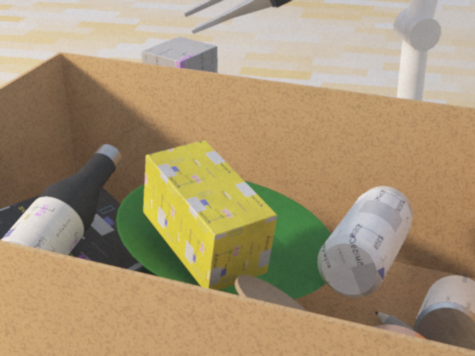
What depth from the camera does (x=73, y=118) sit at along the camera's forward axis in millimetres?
1052

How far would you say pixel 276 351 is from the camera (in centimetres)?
56.8

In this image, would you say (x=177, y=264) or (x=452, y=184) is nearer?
(x=177, y=264)

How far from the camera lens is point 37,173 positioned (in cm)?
100.7

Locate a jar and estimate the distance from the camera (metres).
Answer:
(366, 242), 0.721 metres

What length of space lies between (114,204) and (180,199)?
0.245m

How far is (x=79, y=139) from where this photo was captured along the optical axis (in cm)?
106.5

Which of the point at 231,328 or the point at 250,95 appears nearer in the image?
the point at 231,328

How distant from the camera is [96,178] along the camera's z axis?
840mm

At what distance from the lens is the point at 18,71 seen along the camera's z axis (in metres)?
1.556

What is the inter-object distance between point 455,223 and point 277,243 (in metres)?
0.225

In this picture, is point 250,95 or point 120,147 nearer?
point 250,95

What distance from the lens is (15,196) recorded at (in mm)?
971

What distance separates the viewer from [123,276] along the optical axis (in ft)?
1.936

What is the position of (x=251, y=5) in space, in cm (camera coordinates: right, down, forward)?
(1.9, -23.1, 104.2)

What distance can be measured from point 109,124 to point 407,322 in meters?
0.459

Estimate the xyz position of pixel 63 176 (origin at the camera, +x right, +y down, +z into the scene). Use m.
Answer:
(-0.238, -0.002, 1.067)

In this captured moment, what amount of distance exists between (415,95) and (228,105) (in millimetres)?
399
